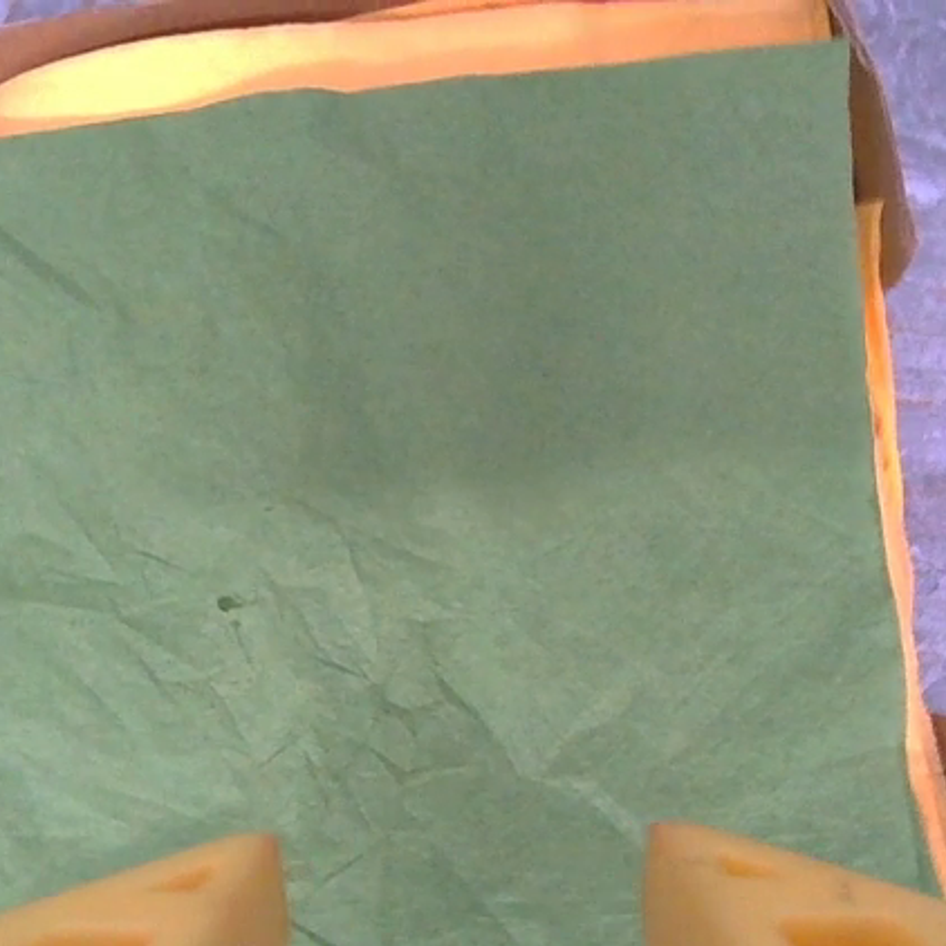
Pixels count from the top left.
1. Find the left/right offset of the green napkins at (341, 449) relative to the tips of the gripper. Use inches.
Approximately 0.8 inches left.
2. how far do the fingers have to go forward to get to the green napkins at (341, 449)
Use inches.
Approximately 3.1 inches.
